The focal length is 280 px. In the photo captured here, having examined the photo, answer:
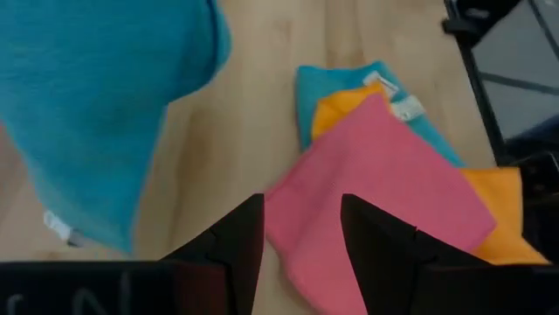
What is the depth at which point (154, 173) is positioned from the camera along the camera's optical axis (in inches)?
9.31

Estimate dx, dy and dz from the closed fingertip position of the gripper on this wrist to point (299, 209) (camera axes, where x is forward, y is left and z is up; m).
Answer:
(0.124, -0.004, -0.022)

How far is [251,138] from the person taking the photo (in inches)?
10.74

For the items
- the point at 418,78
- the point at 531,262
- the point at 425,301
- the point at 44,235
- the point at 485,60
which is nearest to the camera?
the point at 425,301

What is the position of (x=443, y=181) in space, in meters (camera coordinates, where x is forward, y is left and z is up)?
(0.231, -0.133, -0.018)

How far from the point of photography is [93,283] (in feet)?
0.111

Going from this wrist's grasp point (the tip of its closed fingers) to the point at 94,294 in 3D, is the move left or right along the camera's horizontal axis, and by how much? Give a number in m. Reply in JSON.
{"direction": "left", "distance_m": 0.033}

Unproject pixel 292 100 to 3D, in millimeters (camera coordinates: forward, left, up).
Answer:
(300, -11, 63)

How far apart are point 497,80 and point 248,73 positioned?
0.355 metres

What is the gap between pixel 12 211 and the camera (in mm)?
204

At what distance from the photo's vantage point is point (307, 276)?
0.214 m

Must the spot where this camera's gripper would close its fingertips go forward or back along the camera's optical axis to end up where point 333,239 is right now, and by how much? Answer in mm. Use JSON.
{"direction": "forward", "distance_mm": 106}

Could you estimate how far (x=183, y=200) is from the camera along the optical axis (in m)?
0.233

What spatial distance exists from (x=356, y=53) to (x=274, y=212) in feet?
0.753

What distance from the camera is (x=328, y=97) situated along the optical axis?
27.3cm

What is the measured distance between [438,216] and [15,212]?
0.320 meters

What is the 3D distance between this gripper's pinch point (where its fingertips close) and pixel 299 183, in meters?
0.129

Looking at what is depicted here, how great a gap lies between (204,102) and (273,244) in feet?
0.490

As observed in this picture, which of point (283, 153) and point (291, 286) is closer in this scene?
point (291, 286)

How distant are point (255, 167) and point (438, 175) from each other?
0.156 metres

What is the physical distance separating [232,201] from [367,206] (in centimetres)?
16.8

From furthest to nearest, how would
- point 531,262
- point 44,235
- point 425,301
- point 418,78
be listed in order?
point 418,78, point 531,262, point 44,235, point 425,301

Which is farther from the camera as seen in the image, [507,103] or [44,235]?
[507,103]

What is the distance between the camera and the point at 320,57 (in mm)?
331

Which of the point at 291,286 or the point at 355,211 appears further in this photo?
the point at 291,286

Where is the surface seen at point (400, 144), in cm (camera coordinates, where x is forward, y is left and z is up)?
(23.2, -9.7, 1.2)

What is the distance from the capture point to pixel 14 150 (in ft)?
0.722
